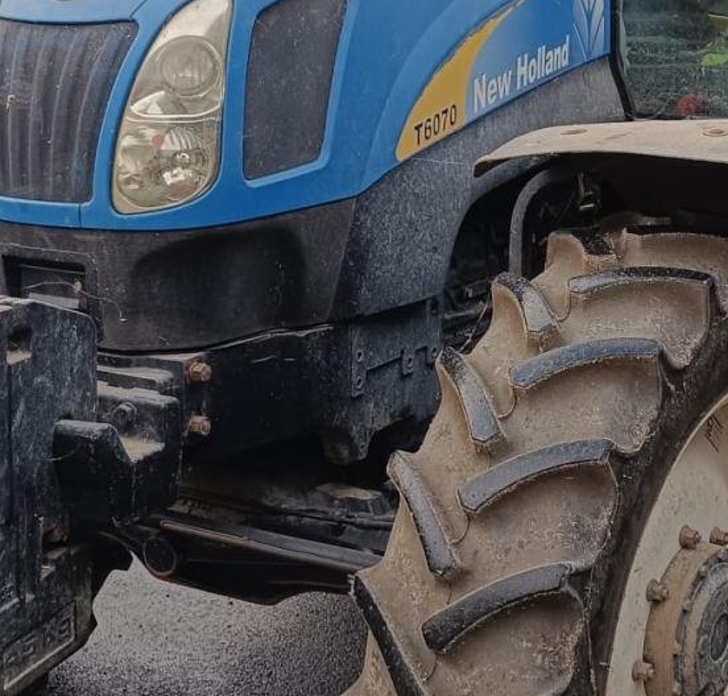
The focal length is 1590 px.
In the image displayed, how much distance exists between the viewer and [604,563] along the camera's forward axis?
2.10 metres

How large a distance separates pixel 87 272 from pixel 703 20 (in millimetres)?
1480

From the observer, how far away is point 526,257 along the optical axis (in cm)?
315

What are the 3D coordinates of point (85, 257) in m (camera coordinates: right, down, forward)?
(-0.45, -0.15, 2.60)

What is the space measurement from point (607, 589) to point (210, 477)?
3.35ft

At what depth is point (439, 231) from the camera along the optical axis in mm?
2847

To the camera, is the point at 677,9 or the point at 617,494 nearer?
the point at 617,494

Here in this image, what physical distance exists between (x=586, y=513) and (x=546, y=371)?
219mm

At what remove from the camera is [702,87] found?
10.9ft

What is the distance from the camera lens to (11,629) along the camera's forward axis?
2.30 meters

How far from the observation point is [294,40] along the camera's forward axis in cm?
258

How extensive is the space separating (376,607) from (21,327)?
2.06 feet

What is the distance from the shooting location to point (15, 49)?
268 centimetres

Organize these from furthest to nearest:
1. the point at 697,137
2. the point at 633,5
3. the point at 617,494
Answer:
the point at 633,5 > the point at 697,137 > the point at 617,494

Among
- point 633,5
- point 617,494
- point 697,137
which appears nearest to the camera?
point 617,494

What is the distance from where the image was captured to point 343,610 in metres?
4.08

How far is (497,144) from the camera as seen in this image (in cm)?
294

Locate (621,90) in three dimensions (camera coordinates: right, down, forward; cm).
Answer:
(54, -54, 330)

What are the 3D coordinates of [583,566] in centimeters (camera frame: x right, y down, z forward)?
(28, 28, 206)

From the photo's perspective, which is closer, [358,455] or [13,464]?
[13,464]

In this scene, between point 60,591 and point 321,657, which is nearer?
point 60,591

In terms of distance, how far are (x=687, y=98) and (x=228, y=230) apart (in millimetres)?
1237

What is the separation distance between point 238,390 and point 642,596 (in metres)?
0.74
